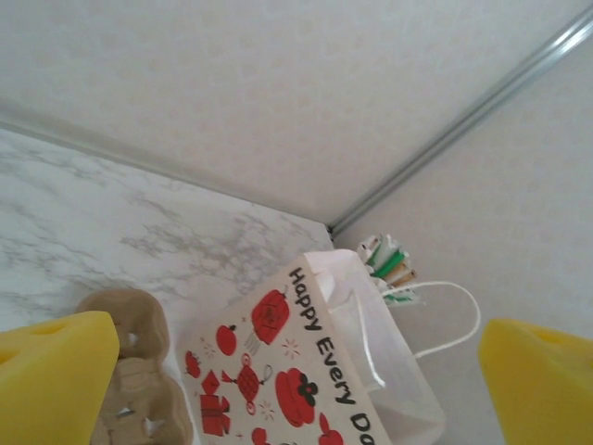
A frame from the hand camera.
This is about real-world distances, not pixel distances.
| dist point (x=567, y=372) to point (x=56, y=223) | 58cm. |
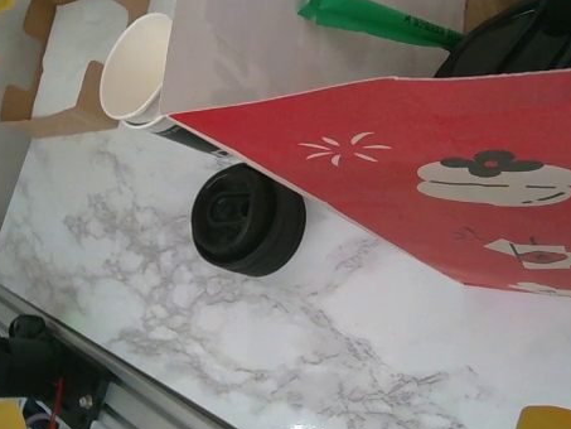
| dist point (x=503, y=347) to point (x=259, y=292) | 19cm. |
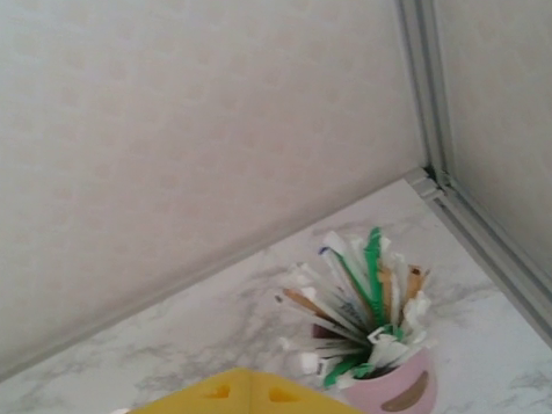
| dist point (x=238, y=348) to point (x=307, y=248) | 19cm. |
